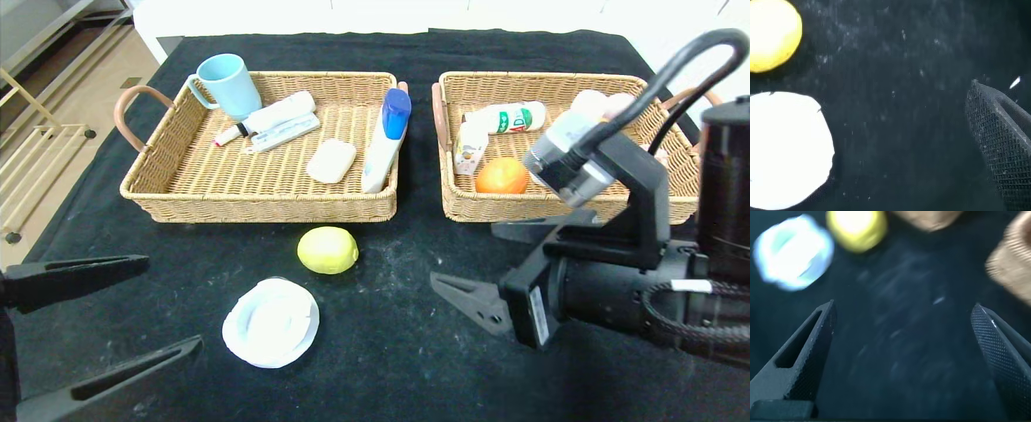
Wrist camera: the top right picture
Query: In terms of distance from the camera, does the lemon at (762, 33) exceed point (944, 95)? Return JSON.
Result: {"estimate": false}
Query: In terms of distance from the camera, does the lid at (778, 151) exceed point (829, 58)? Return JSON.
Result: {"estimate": false}
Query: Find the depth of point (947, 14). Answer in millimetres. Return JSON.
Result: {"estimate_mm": 426}
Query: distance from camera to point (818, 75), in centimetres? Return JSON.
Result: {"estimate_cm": 33.3}
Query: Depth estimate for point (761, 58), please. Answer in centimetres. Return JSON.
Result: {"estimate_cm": 27.8}
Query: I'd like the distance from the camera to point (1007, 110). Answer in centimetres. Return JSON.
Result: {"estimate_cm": 11.2}
